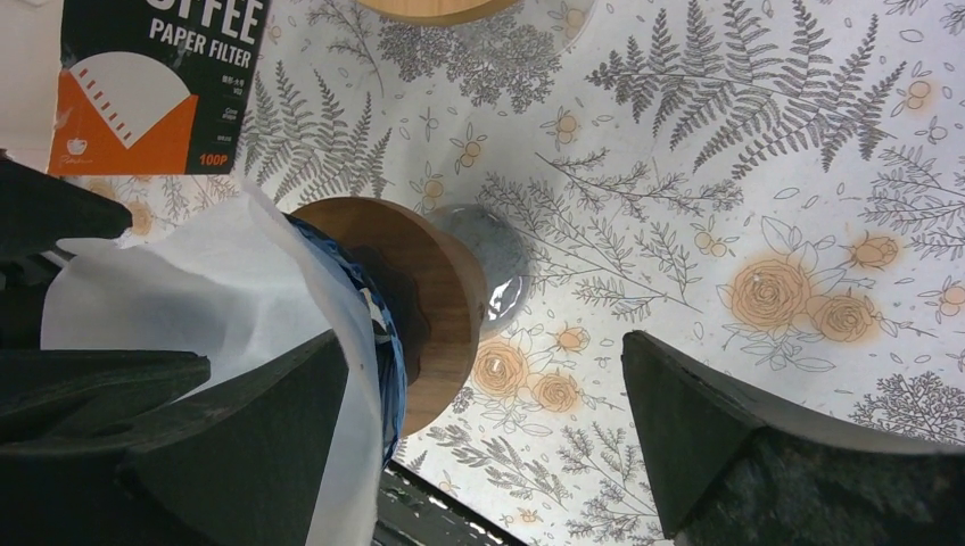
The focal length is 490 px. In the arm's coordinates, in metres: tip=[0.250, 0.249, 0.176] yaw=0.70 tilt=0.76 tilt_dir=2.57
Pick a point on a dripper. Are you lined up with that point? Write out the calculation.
Dripper: at (387, 341)
Where the gripper would land if lowered vertically: (561, 265)
Offset right in the picture ≈ -0.023 m
Offset up in the picture ≈ 0.002 m
Picture right, in the arm's axes = (cos(yaw), sin(yaw)) = (cos(0.70), sin(0.70)) = (0.765, 0.644)
Picture up, in the arm's axes = (-sin(yaw), cos(yaw)) = (-0.644, 0.765)
Move = offset right * picture right + offset up * picture up = -0.023 * (0.765, 0.644) + 0.002 * (-0.644, 0.765) = (-0.019, -0.013) m
New position = tip + move = (0.250, 0.249) + (-0.019, -0.013) = (0.231, 0.236) m
Distance to move = sqrt((-0.019)^2 + (-0.013)^2) = 0.023 m
Lined up (within 0.02 m)? 0.023 >= 0.02, so no
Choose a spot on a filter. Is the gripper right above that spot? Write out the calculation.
Filter: at (194, 296)
Where the gripper would land if lowered vertically: (561, 265)
Offset right in the picture ≈ -0.079 m
Offset up in the picture ≈ 0.015 m, after correcting for the viewing angle (in raw pixels, the point is below the landing spot)
Picture right, in the arm's axes = (cos(yaw), sin(yaw)) = (cos(0.70), sin(0.70)) = (0.765, 0.644)
Picture up, in the arm's axes = (-sin(yaw), cos(yaw)) = (-0.644, 0.765)
Move = offset right * picture right + offset up * picture up = -0.079 * (0.765, 0.644) + 0.015 * (-0.644, 0.765) = (-0.070, -0.039) m
New position = tip + move = (0.250, 0.249) + (-0.070, -0.039) = (0.180, 0.210) m
Distance to move = sqrt((-0.070)^2 + (-0.039)^2) = 0.080 m
Lined up (within 0.02 m)? 0.080 >= 0.02, so no
